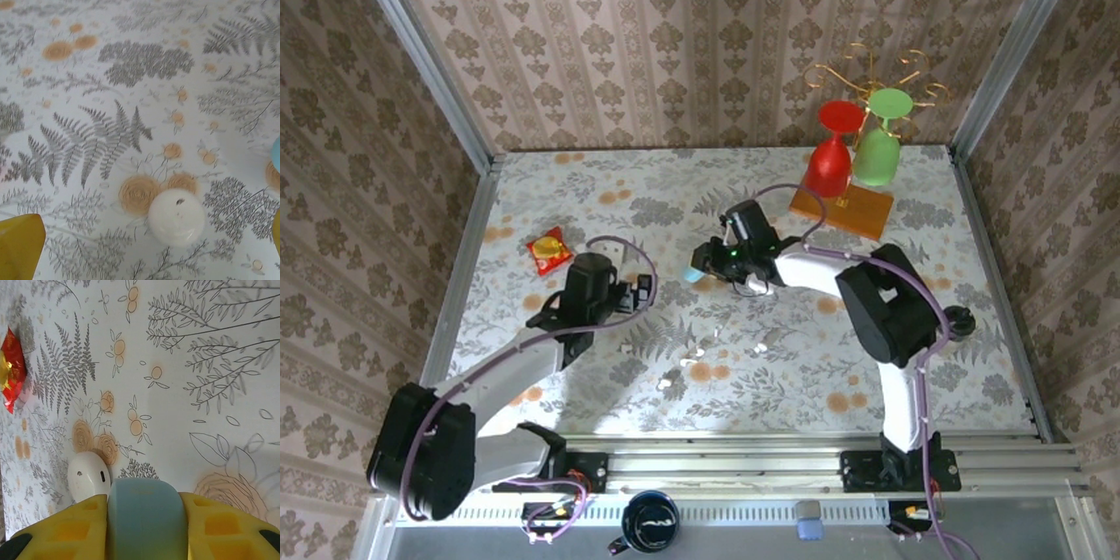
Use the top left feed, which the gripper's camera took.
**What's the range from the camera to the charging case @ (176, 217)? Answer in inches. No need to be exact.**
7

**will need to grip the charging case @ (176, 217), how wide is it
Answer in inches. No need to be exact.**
2

